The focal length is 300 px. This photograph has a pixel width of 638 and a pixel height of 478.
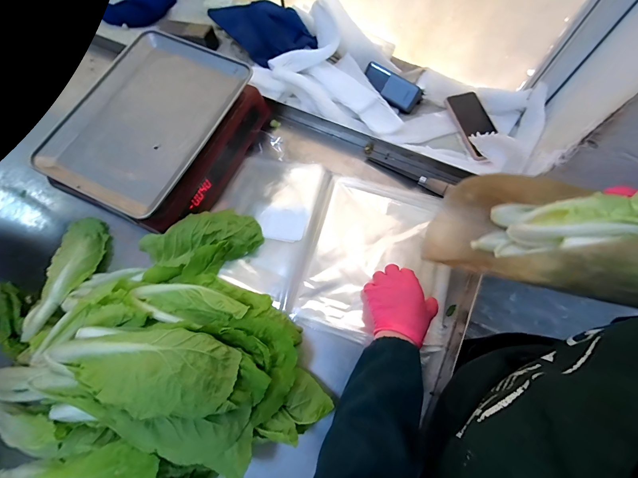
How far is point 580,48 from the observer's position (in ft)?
1.72

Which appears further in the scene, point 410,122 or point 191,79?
point 410,122

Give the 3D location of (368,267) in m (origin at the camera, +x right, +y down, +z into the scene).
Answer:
(0.086, 0.050, 0.527)

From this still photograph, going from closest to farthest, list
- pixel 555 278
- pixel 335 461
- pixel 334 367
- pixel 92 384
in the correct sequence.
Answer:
pixel 335 461, pixel 555 278, pixel 92 384, pixel 334 367

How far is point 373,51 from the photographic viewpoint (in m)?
0.68

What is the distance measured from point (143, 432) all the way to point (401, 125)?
0.64 metres

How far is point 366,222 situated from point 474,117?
36.2cm

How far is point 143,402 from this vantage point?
35.4 centimetres

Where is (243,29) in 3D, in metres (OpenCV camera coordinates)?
(-0.163, -0.451, 0.649)

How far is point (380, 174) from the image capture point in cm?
59.2

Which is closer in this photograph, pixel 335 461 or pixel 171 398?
pixel 335 461

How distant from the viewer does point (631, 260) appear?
302mm

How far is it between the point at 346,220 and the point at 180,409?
36.6 centimetres

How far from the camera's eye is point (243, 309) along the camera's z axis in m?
0.44

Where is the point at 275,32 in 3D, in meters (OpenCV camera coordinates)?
(-0.094, -0.446, 0.653)

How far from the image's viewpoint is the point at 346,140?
2.006ft

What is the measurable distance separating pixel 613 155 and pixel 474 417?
1.280 feet

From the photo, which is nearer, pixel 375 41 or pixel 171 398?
pixel 171 398

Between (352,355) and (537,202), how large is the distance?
339mm

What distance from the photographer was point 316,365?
47.8 cm

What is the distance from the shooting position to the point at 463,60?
64.3 cm

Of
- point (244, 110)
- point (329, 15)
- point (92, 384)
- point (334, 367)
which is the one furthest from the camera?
point (329, 15)

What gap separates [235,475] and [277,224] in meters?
0.35
